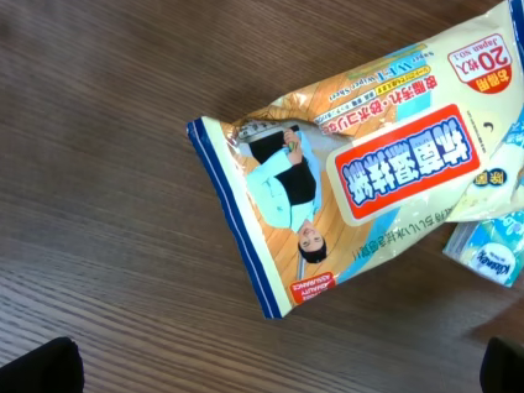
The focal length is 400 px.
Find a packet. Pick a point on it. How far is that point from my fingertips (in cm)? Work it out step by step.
Where the fingertips would meet: pixel (278, 359), depth ~ 9.5 cm
Packet: pixel (346, 167), depth ~ 24.5 cm
Forward = object depth - fingertip depth = 24.5 - 9.5 = 15.0 cm
Right of the fingertips ~ 4.0 cm
Down from the fingertips ~ -6.4 cm
Distance = sqrt(forward**2 + right**2 + down**2) = sqrt(15.0**2 + 4.0**2 + (-6.4)**2) = 16.8 cm
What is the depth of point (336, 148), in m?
0.24
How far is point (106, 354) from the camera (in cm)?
28.3
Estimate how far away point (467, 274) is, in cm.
31.3
